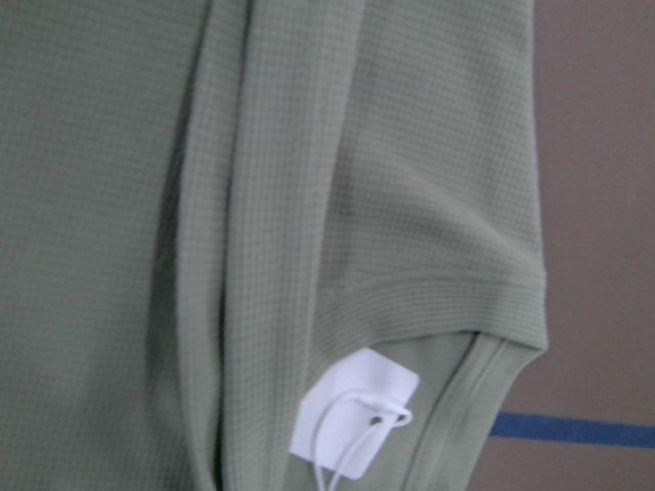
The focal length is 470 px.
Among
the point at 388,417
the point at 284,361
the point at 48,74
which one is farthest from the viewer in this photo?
the point at 388,417

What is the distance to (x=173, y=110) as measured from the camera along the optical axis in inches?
4.81

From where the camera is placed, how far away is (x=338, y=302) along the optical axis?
14.1 cm

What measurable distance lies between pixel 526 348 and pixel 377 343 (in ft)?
0.178

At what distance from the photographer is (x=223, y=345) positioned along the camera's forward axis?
130 mm

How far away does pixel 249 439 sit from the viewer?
5.25 inches

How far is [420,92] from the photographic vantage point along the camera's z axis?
0.452 feet

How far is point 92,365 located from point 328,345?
2.56 inches

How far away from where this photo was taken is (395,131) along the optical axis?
0.451 feet

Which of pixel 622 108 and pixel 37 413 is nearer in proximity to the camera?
pixel 37 413

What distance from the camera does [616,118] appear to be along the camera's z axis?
158mm

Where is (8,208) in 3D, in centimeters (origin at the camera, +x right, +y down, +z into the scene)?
(-7.9, -0.9, 11.7)

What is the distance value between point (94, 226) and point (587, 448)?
0.623 feet

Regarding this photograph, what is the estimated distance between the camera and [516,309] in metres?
0.152

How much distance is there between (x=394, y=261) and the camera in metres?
0.143

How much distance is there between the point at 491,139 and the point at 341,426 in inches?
3.98

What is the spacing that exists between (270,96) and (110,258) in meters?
0.060

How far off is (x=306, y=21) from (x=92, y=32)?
53 millimetres

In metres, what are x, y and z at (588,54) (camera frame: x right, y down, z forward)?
(0.083, -0.061, 0.151)

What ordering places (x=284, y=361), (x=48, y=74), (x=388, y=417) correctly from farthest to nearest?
(x=388, y=417), (x=284, y=361), (x=48, y=74)

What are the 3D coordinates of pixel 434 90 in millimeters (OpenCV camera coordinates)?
(31, -45, 139)

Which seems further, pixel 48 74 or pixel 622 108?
pixel 622 108

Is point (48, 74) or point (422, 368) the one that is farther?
point (422, 368)
